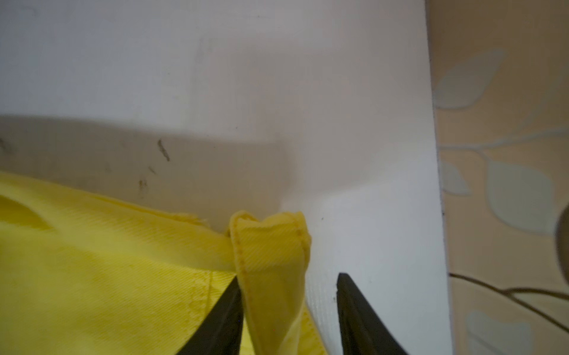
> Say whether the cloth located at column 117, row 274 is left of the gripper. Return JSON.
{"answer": true}
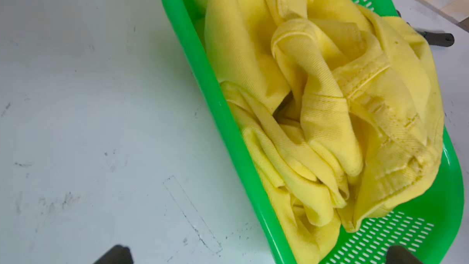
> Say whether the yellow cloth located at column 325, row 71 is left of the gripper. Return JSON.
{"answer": false}
